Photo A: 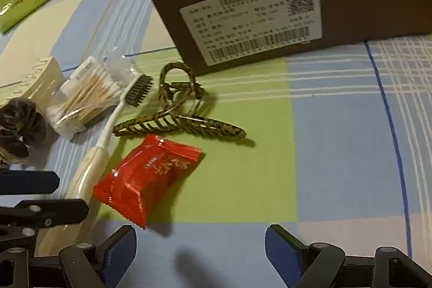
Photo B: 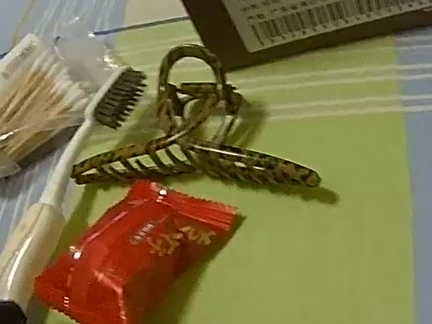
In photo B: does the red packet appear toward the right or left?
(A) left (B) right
(A)
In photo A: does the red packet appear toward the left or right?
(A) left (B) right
(A)
